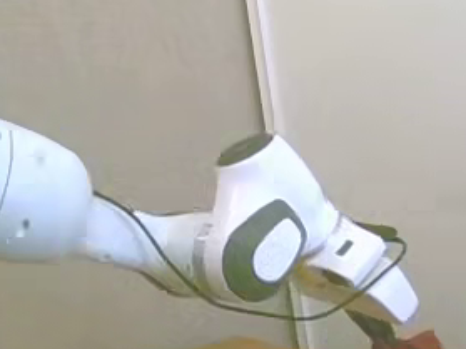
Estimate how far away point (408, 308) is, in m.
0.753
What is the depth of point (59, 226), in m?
0.512
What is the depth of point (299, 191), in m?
0.704
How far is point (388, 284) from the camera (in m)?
0.735
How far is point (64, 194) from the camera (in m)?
0.509
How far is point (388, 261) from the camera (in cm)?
74.1
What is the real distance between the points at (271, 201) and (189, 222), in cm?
10.0
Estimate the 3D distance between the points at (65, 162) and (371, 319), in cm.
43.6
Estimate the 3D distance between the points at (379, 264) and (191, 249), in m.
0.206
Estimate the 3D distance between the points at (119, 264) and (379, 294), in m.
0.277
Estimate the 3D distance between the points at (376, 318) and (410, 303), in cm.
9.3
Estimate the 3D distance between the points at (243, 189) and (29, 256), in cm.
22.2
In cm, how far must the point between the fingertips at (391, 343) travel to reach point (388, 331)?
3.2
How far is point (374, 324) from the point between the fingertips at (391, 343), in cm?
6.3
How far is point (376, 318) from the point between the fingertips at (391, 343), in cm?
6.9
